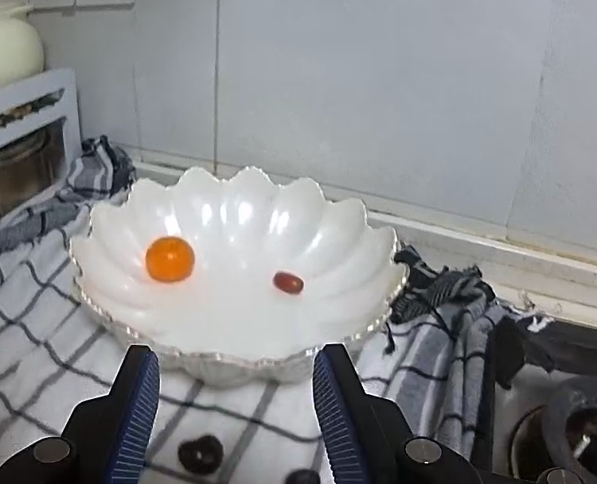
[request] What's the length of the vector from the surface at x=456, y=460 to the surface at x=558, y=476?
[reply] 0.020 m.
[request] what depth is the surface at x=558, y=476 at
[reply] 0.071 m.
[request] Is the surface at x=388, y=454 less than 0.1 m away from where the picture was taken? Yes or no?
[reply] Yes.
[request] What's the depth to the surface at x=295, y=314?
[reply] 0.428 m.
[request] Less than 0.039 m between the lens and the surface at x=456, y=460? Yes or no?
[reply] No.
[request] Which of the surface at x=163, y=261 and the surface at x=337, y=431 is the camera farther from?
[reply] The surface at x=163, y=261.
[request] Find the depth of the surface at x=286, y=49.
[reply] 0.476 m.
[request] Give me the direct distance from the surface at x=337, y=431 to the surface at x=163, y=261.
[reply] 0.361 m.
